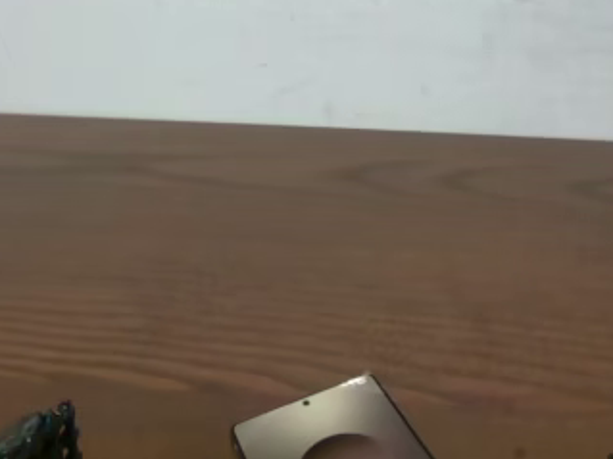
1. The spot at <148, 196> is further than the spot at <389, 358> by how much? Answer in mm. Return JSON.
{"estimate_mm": 153}
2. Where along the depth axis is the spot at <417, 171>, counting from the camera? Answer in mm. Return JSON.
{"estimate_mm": 530}
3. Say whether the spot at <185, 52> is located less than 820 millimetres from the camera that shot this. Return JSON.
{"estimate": true}
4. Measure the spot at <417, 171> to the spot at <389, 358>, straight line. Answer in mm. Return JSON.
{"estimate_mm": 228}
